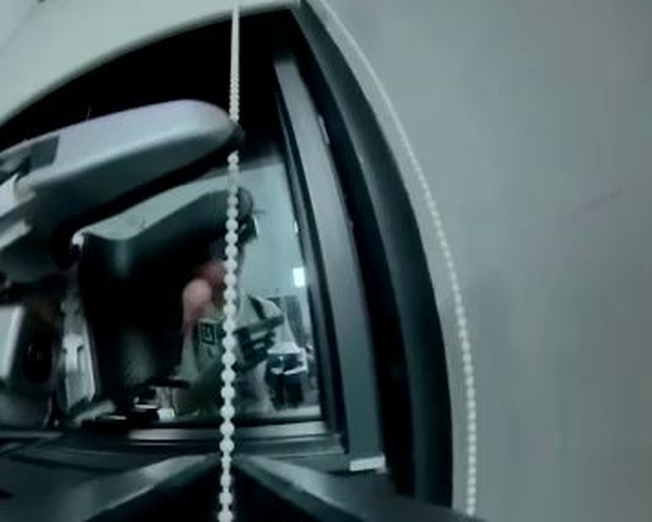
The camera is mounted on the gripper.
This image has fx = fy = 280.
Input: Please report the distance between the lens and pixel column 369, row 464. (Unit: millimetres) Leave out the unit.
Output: 225
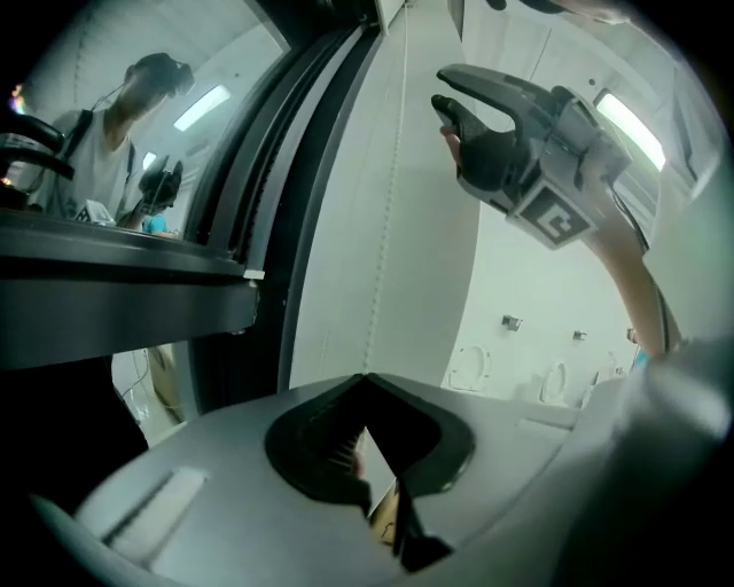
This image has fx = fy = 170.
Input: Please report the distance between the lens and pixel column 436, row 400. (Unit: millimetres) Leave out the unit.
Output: 71
